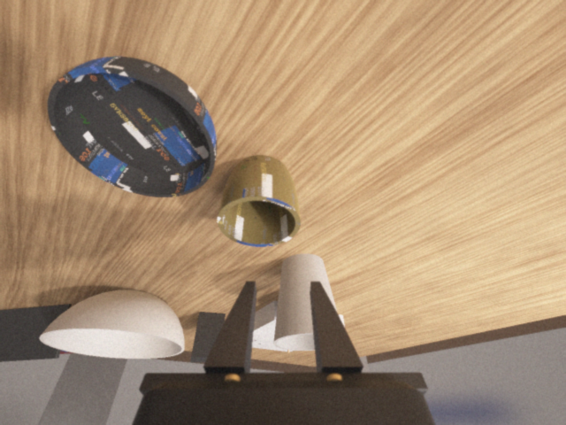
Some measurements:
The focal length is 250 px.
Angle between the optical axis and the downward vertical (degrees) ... 50
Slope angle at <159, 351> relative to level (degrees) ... 76
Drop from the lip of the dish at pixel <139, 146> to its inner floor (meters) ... 0.017
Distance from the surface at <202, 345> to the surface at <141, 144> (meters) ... 0.333
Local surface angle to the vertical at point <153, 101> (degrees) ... 90
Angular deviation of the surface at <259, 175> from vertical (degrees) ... 4
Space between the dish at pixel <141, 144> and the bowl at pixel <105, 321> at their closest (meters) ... 0.192
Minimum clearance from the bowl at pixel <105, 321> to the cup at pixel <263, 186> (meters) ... 0.200
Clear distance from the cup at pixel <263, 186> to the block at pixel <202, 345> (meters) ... 0.285
